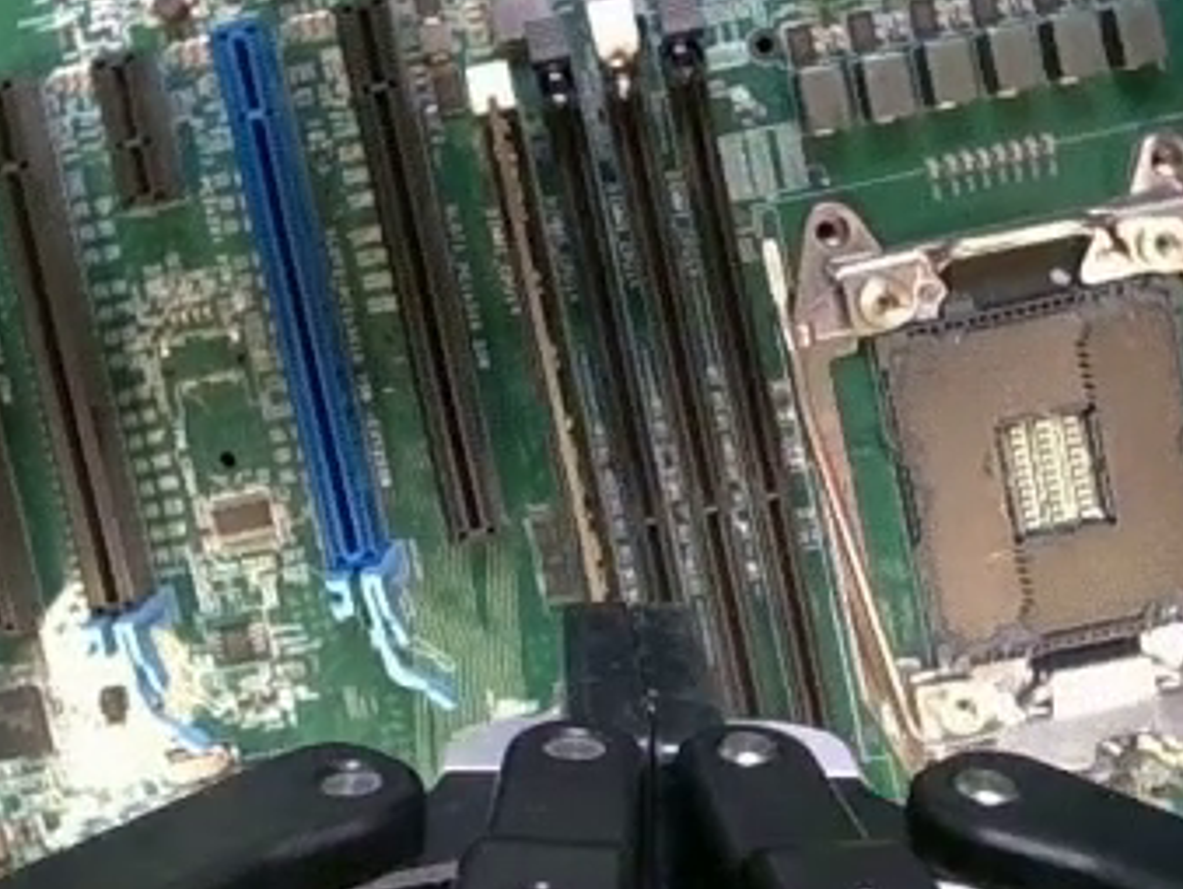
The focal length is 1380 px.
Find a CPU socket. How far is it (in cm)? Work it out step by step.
Position in the image: (1044, 453)
Edges: (1005, 229), (1113, 764)
Size in pixels = sqrt((1113 - 1005)**2 + (764 - 229)**2) = 546 px
Real size ~ 9.1 cm
Distance from the camera = focal length * real size / size in pixels = 1380 * 9.1 / 546 = 23.0 cm
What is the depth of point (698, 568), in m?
0.229
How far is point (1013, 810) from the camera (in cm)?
10.0
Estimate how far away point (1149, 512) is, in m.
0.227
